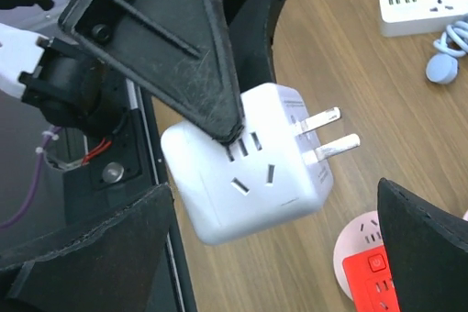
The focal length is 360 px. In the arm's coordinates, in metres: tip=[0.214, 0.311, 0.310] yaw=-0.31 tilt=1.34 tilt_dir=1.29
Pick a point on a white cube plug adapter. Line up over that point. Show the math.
White cube plug adapter: pixel (240, 190)
Spot straight below the gripper: (273, 190)
Offset right in the image ≈ -0.013 m
Offset up in the image ≈ 0.000 m
Image right, in the arm's axes = (cos(yaw), sin(yaw)) = (cos(-0.31), sin(-0.31)) = (0.952, -0.305)
Image up, in the arm's axes = (-sin(yaw), cos(yaw)) = (0.305, 0.952)
Move = offset right · image right + offset up · image up = -0.013 · (0.952, -0.305) + 0.000 · (0.305, 0.952) = (-0.012, 0.004) m
Goal = tip + move = (0.214, 0.311) + (-0.012, 0.004) = (0.202, 0.315) m
Distance to move = √((-0.012)² + 0.004²) = 0.013 m
Lined up already (within 0.02 m)? 0.013 < 0.02, so yes
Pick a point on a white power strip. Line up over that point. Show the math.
White power strip: pixel (416, 12)
Spot straight below the gripper: (273, 190)
Offset right in the image ≈ 0.150 m
Offset up in the image ≈ 0.322 m
Image right, in the arm's axes = (cos(yaw), sin(yaw)) = (cos(-0.31), sin(-0.31)) = (0.952, -0.305)
Image up, in the arm's axes = (-sin(yaw), cos(yaw)) = (0.305, 0.952)
Move = offset right · image right + offset up · image up = 0.150 · (0.952, -0.305) + 0.322 · (0.305, 0.952) = (0.241, 0.261) m
Goal = tip + move = (0.214, 0.311) + (0.241, 0.261) = (0.455, 0.572) m
Distance to move = √(0.241² + 0.261²) = 0.355 m
Lined up already (within 0.02 m)? 0.355 ≥ 0.02, so no
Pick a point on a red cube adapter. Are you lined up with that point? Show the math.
Red cube adapter: pixel (367, 269)
Spot straight below the gripper: (273, 190)
Offset right in the image ≈ 0.046 m
Offset up in the image ≈ -0.007 m
Image right, in the arm's axes = (cos(yaw), sin(yaw)) = (cos(-0.31), sin(-0.31)) = (0.952, -0.305)
Image up, in the arm's axes = (-sin(yaw), cos(yaw)) = (0.305, 0.952)
Move = offset right · image right + offset up · image up = 0.046 · (0.952, -0.305) + (-0.007) · (0.305, 0.952) = (0.042, -0.021) m
Goal = tip + move = (0.214, 0.311) + (0.042, -0.021) = (0.256, 0.290) m
Distance to move = √(0.042² + (-0.021)²) = 0.047 m
Lined up (within 0.02 m)? 0.047 ≥ 0.02, so no
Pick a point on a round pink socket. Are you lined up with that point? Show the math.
Round pink socket: pixel (361, 236)
Spot straight below the gripper: (273, 190)
Offset right in the image ≈ 0.047 m
Offset up in the image ≈ 0.034 m (measured parallel to the ground, though from here the point appears below the landing spot)
Image right, in the arm's axes = (cos(yaw), sin(yaw)) = (cos(-0.31), sin(-0.31)) = (0.952, -0.305)
Image up, in the arm's axes = (-sin(yaw), cos(yaw)) = (0.305, 0.952)
Move = offset right · image right + offset up · image up = 0.047 · (0.952, -0.305) + 0.034 · (0.305, 0.952) = (0.055, 0.018) m
Goal = tip + move = (0.214, 0.311) + (0.055, 0.018) = (0.269, 0.329) m
Distance to move = √(0.055² + 0.018²) = 0.058 m
Lined up (within 0.02 m)? 0.058 ≥ 0.02, so no
